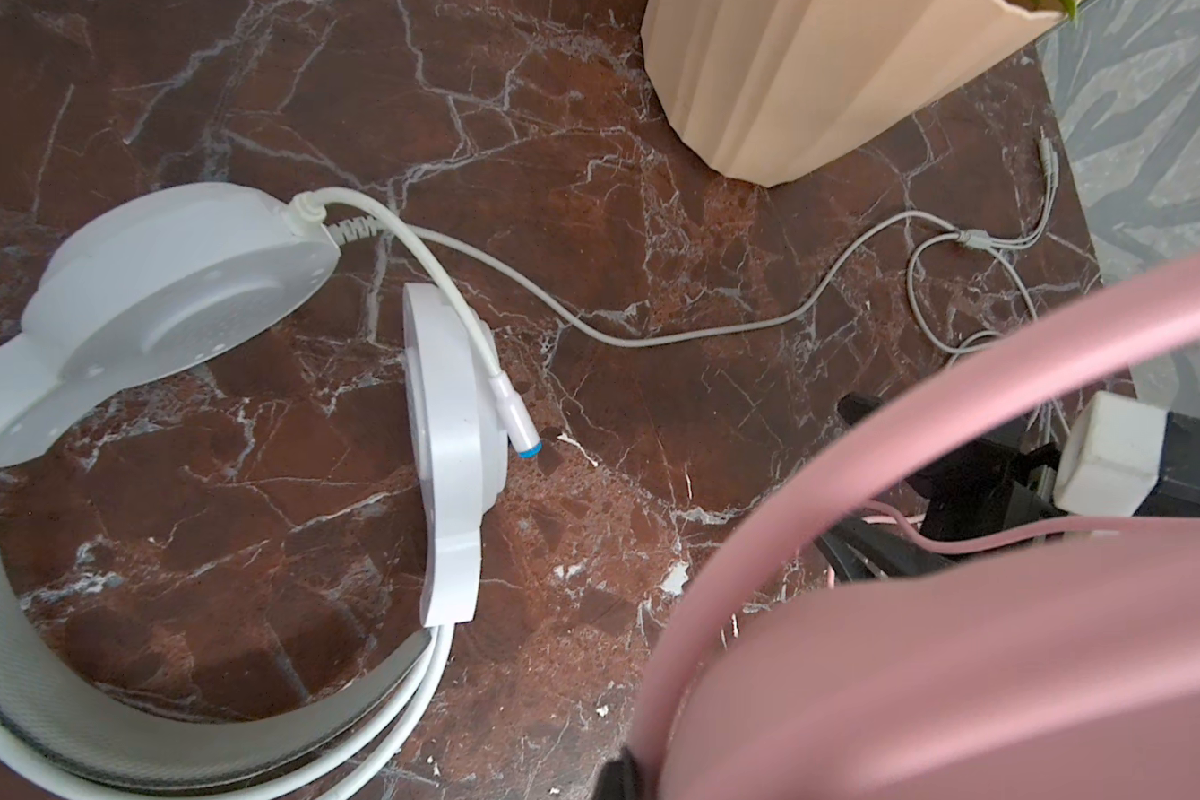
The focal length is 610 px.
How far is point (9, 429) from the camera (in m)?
0.196
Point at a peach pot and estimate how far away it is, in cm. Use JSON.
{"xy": [808, 55], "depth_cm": 29.6}
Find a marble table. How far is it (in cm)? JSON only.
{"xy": [342, 55], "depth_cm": 31.2}
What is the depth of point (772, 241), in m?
0.423
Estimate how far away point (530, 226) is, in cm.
34.4
